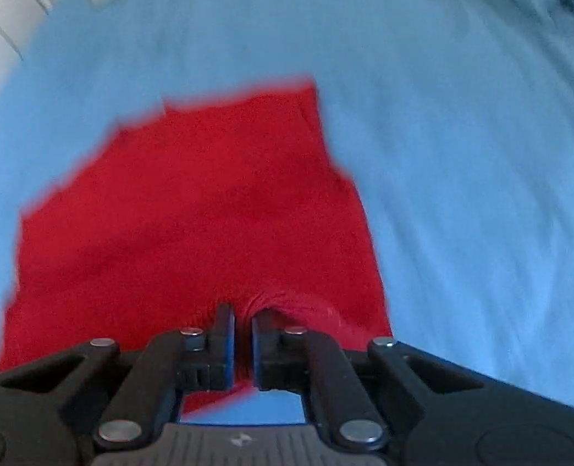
**Which is at a greater distance from the camera, the spot at pixel (x=330, y=426) or the spot at pixel (x=58, y=24)? Tell me briefly.**
The spot at pixel (x=58, y=24), I'd say.

**Less than 100 cm from the camera: is that where the spot at pixel (x=237, y=107) is?**
Yes.

**Is the spot at pixel (x=393, y=24) more in the foreground than the spot at pixel (x=298, y=239)?**
No.

**How far do you reckon the spot at pixel (x=298, y=239) is from the spot at pixel (x=393, y=24)? Answer in cm. Tell me briefly.**
Approximately 40 cm.

**What's the distance from my viewpoint to the spot at pixel (x=116, y=364)? Answer in cm. Tell me briefly.**
Around 8 cm.

**Is the camera more than 5 cm away from the spot at pixel (x=112, y=406)?**
Yes.

